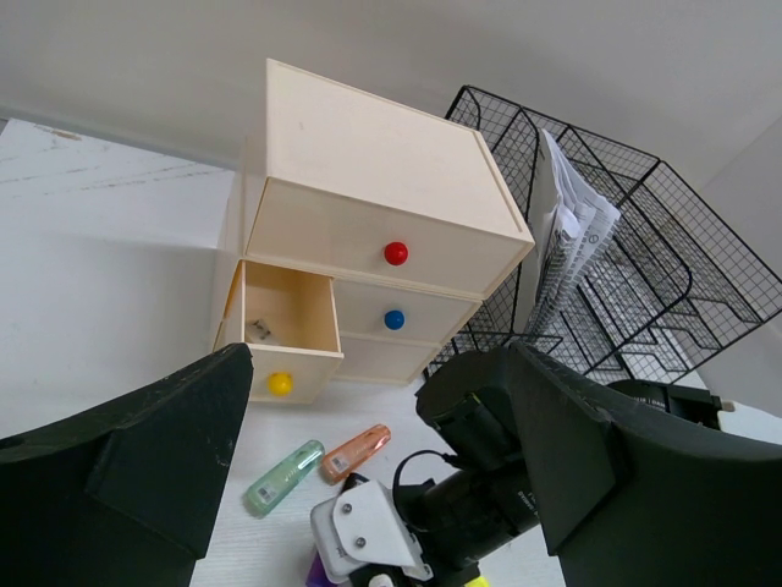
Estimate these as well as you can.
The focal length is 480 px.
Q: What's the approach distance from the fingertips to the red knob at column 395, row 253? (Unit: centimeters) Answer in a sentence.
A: The approach-axis offset between the TCP and the red knob at column 395, row 253 is 18.4 cm.
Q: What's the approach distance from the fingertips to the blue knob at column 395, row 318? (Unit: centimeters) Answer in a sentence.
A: The approach-axis offset between the TCP and the blue knob at column 395, row 318 is 18.6 cm.
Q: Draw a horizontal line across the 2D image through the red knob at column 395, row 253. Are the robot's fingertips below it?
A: Yes.
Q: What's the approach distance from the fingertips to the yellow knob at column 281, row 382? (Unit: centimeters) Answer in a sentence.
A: The approach-axis offset between the TCP and the yellow knob at column 281, row 382 is 9.4 cm.
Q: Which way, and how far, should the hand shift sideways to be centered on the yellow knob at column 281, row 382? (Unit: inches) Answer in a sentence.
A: The side-to-side move that centers the gripper on the yellow knob at column 281, row 382 is 3.0 in to the left.
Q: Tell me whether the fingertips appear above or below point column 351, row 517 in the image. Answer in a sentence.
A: In the image, the fingertips are above point column 351, row 517.
